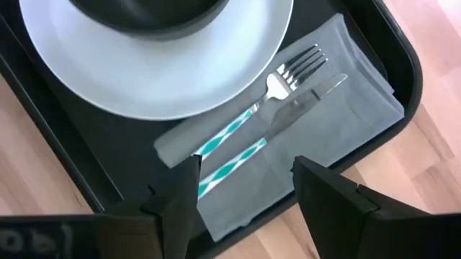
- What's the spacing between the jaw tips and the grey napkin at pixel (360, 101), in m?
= 0.182
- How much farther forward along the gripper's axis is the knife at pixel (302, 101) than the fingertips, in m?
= 0.140
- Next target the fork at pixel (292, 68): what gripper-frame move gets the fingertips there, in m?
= right 0.054, up 0.029, forward 0.150
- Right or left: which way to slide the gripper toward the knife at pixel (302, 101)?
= right
